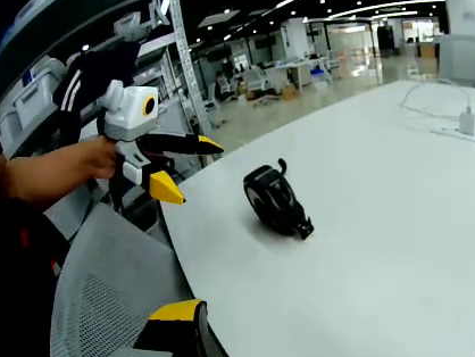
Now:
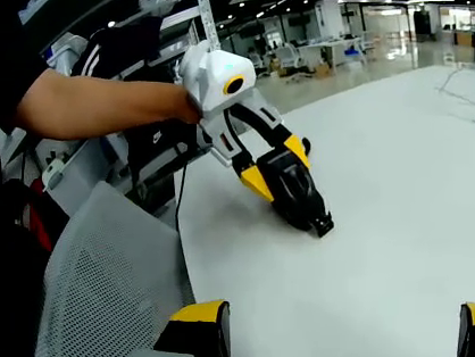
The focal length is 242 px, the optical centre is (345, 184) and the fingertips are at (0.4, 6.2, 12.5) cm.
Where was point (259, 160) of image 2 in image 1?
[247, 178]
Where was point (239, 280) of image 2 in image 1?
[232, 286]
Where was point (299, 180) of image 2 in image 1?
[283, 192]
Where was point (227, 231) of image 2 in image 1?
[219, 241]
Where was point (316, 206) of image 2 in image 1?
[298, 214]
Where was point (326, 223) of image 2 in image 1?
[307, 227]
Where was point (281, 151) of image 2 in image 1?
[265, 169]
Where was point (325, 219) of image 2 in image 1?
[306, 224]
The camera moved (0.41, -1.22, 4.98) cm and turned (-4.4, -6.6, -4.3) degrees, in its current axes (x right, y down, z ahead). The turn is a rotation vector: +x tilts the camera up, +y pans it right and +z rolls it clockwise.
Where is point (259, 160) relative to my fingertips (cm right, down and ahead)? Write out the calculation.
Match in image 1: (247, 178)
Lens distortion: too large to triangulate
Depth by eye: about 26.5 cm
Right of the camera: about -9.9 cm
Down from the camera: about -2.7 cm
From the fingertips = (right, down, depth) - fingertips = (-9.9, -2.7, 26.5) - (0.4, 6.2, 12.5) = (-10.3, -8.9, 14.0) cm
Between the fingers? no
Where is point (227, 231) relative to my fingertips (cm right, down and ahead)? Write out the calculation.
Match in image 1: (219, 241)
Lens distortion: too large to triangulate
Depth by eye: about 29.9 cm
Right of the camera: about -16.2 cm
Down from the camera: about 6.5 cm
From the fingertips = (right, down, depth) - fingertips = (-16.2, 6.5, 29.9) - (0.4, 6.2, 12.5) = (-16.6, 0.3, 17.4) cm
Between the fingers? no
